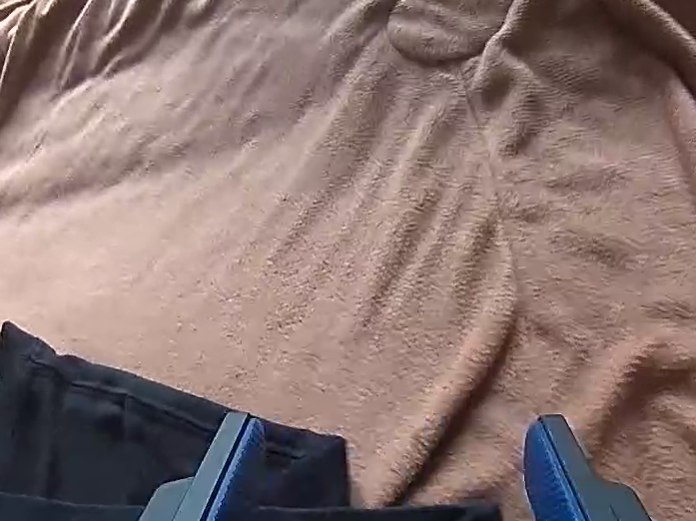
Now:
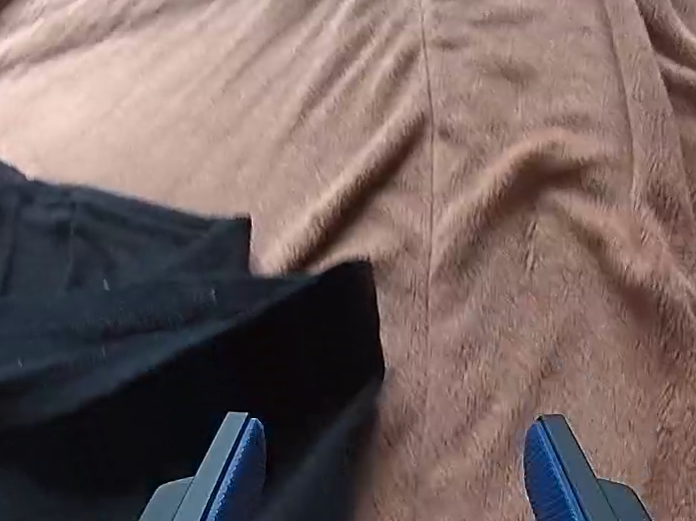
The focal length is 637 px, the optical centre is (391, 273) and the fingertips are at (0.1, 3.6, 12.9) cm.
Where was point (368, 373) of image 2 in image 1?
out of view
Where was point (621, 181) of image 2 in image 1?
out of view
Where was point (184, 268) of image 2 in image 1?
[279, 498]
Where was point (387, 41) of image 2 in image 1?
[460, 209]
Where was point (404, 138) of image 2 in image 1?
[500, 337]
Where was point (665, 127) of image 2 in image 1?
out of view
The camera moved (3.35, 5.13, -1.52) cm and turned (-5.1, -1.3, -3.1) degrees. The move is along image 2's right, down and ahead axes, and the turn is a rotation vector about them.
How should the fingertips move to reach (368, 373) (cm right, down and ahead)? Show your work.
In image 1: out of view, so can't triangulate
Estimated depth ≈ 18.9 cm
Right of the camera = (x - centre x) × depth / focal length = (368 - 391) × 18.9 / 637 = -0.7 cm
Down from the camera = (y - centre y) × depth / focal length = (373 - 273) × 18.9 / 637 = 3.0 cm
From the fingertips = (right, down, depth) - fingertips = (-0.7, 3.0, 18.9) - (0.1, 3.6, 12.9) = (-0.8, -0.6, 6.0) cm
Would the fingertips close on that exact spot? no
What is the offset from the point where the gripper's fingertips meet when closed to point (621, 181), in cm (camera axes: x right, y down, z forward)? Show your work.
In image 1: out of view, so can't triangulate
Estimated depth ≈ 18.9 cm
Right of the camera ≈ 7.2 cm
Down from the camera ≈ -2.9 cm
From the fingertips = (right, down, depth) - fingertips = (7.2, -2.9, 18.9) - (0.1, 3.6, 12.9) = (7.1, -6.5, 6.0) cm
Would the fingertips close on that exact spot? no
